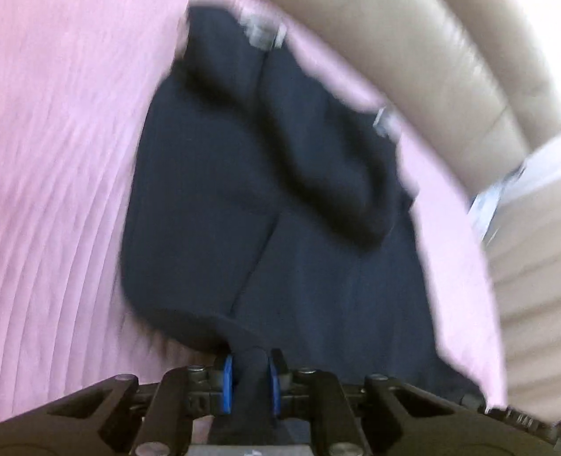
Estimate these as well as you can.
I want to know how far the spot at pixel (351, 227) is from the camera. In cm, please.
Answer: 37.4
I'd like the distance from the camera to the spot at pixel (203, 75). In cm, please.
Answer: 32.0
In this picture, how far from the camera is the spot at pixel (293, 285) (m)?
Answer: 0.290
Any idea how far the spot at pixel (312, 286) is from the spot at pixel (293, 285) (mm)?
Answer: 25
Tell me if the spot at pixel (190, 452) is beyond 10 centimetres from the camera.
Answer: No
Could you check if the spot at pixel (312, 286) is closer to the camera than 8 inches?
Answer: No
